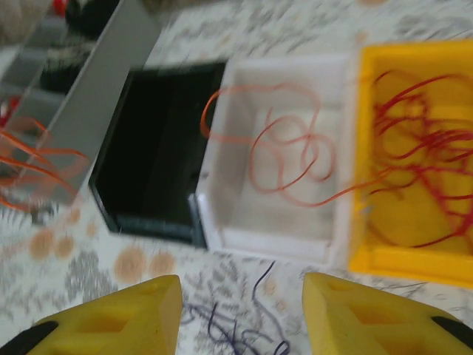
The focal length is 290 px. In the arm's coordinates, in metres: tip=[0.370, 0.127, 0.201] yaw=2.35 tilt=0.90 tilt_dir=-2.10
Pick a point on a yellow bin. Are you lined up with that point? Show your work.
Yellow bin: pixel (392, 259)
Where the gripper would land if lowered straight down: (306, 298)
Offset right in the image: about 0.068 m
Offset up in the image: about 0.024 m
Image right, in the arm's axes = (cos(yaw), sin(yaw)) = (cos(2.35), sin(2.35)) = (-0.703, 0.711)
Image up, in the arm's axes = (-sin(yaw), cos(yaw)) = (-0.711, -0.703)
Move = offset right * image right + offset up * image up = 0.068 * (-0.703, 0.711) + 0.024 * (-0.711, -0.703) = (-0.065, 0.031) m
New position = tip + move = (0.370, 0.127) + (-0.065, 0.031) = (0.305, 0.158) m
Distance to move = sqrt((-0.065)^2 + 0.031^2) = 0.072 m
Lined up (within 0.02 m)? 0.072 >= 0.02, so no
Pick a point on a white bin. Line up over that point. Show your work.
White bin: pixel (284, 239)
Where the gripper would land if lowered straight down: (306, 298)
Offset right in the image: about -0.009 m
Offset up in the image: about 0.044 m
Image right, in the arm's axes = (cos(yaw), sin(yaw)) = (cos(2.35), sin(2.35)) = (-0.703, 0.711)
Image up, in the arm's axes = (-sin(yaw), cos(yaw)) = (-0.711, -0.703)
Move = offset right * image right + offset up * image up = -0.009 * (-0.703, 0.711) + 0.044 * (-0.711, -0.703) = (-0.025, -0.037) m
New position = tip + move = (0.370, 0.127) + (-0.025, -0.037) = (0.345, 0.090) m
Distance to move = sqrt((-0.025)^2 + (-0.037)^2) = 0.045 m
Lined up already (within 0.02 m)? 0.045 >= 0.02, so no
